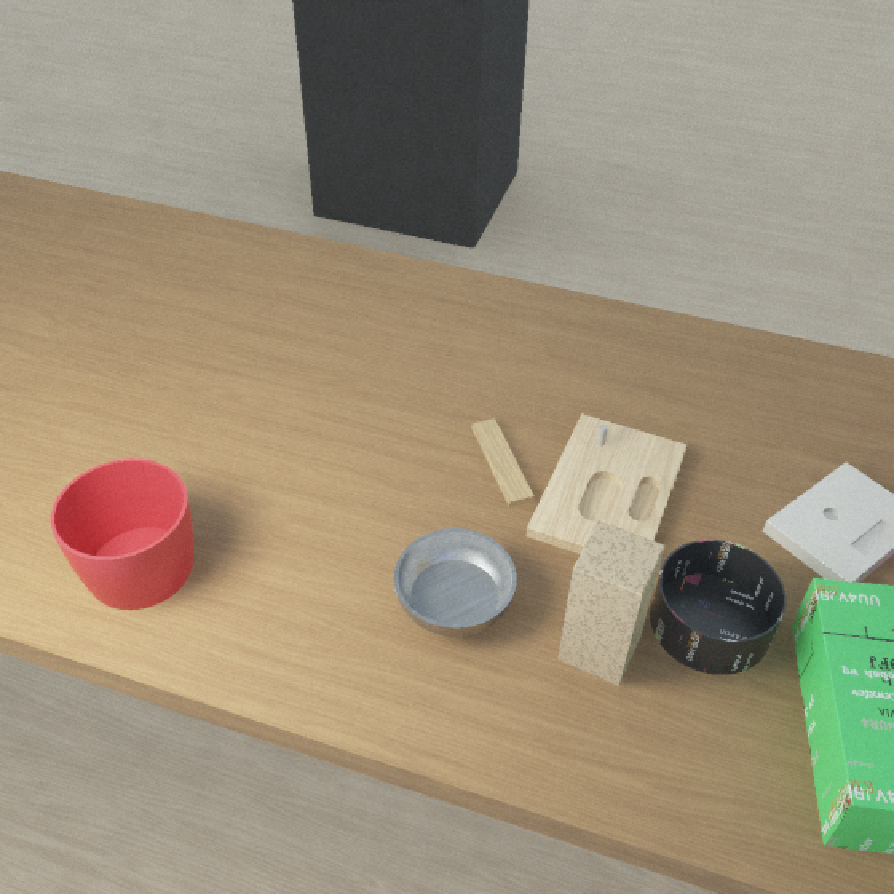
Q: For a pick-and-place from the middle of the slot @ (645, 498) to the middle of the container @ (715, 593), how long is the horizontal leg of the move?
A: About 11 cm
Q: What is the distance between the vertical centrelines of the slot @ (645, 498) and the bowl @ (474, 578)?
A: About 17 cm
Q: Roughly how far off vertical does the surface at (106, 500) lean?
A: About 6 degrees
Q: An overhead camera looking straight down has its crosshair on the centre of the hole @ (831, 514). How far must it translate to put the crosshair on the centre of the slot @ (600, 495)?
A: About 18 cm
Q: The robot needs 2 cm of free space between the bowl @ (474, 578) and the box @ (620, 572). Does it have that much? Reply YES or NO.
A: YES
